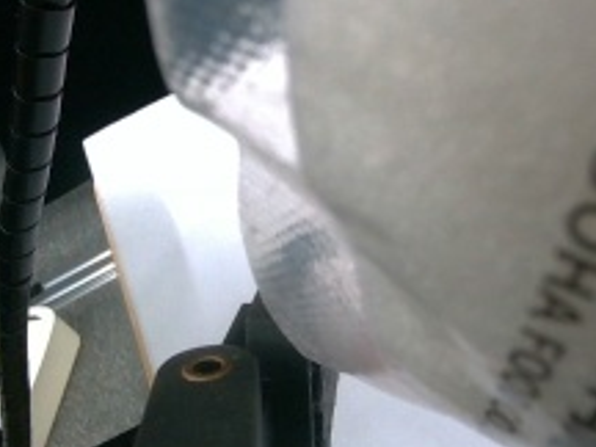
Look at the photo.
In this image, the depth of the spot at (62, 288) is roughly fifty-two inches.
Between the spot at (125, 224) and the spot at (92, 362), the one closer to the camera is the spot at (125, 224).
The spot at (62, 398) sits forty-six inches from the camera.
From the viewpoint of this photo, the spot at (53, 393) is forty-five inches away.
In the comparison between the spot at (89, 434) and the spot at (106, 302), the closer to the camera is the spot at (89, 434).
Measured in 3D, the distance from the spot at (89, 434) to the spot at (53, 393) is four inches.
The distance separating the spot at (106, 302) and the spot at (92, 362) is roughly five inches.
